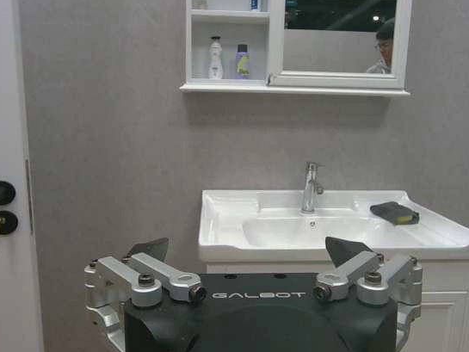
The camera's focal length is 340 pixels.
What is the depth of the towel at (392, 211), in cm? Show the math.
True size ≈ 14.5 cm
Opposite edges: (375, 204), (417, 223)
Apparent size = √((417 - 375)² + (223 - 204)²) = 46 px
Depth = focal length × true size / apparent size = 340 × 14.5 / 46 = 107.2 cm
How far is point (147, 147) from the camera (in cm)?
116.3
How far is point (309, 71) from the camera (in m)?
1.103
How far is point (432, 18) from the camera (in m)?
1.157
